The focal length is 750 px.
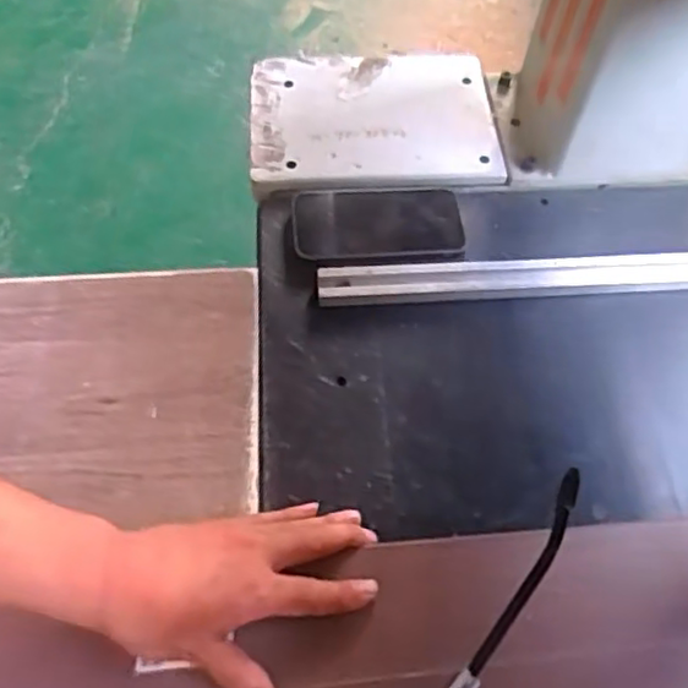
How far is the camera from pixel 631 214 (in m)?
0.693

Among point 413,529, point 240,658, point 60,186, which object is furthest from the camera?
point 60,186

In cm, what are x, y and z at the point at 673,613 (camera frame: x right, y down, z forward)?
(22.8, 18.1, 54.0)

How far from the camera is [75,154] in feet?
5.636

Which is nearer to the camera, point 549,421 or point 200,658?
point 200,658

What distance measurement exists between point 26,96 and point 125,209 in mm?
365

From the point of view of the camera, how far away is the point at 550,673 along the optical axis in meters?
0.521

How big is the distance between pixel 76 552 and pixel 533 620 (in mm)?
295

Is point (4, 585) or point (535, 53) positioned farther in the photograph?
point (535, 53)

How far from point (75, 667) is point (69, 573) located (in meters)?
0.092

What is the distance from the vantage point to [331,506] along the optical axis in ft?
1.895

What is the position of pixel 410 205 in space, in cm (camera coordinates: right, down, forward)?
(6.3, -13.2, 68.9)

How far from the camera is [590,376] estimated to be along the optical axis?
631mm

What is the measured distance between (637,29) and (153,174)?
1.286m

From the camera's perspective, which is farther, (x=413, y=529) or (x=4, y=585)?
(x=413, y=529)

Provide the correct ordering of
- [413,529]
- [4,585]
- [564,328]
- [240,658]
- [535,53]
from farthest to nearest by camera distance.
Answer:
[535,53] → [564,328] → [413,529] → [240,658] → [4,585]

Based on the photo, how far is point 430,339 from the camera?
63.9 cm

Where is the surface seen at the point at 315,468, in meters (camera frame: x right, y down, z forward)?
(-0.020, 0.090, 0.590)

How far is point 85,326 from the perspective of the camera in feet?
2.089

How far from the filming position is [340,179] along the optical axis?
0.695m

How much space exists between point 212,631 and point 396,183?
1.328ft

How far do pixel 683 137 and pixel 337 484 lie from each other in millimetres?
435

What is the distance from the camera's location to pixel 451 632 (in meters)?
0.529
